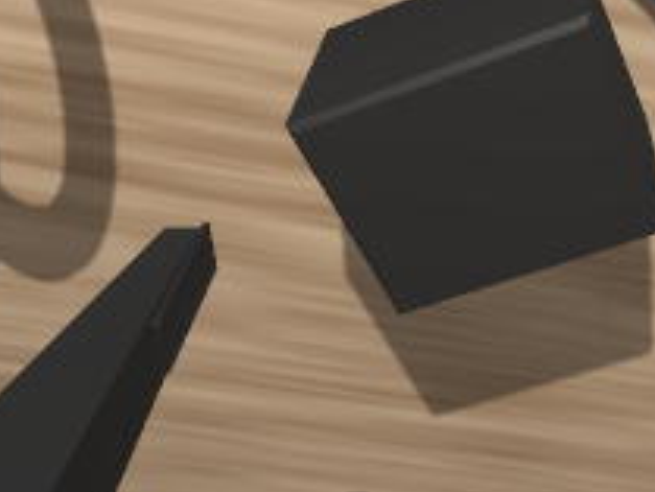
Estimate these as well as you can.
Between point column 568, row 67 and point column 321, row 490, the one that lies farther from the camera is point column 321, row 490.
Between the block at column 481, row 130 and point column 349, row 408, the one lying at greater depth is point column 349, row 408.
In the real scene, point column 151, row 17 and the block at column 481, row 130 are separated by 8.5 cm, point to point.
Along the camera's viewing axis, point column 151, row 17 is 20.5 cm out.
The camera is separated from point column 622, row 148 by 15.4 cm.
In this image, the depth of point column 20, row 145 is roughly 23.1 cm.
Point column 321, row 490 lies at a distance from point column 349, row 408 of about 3.5 cm.
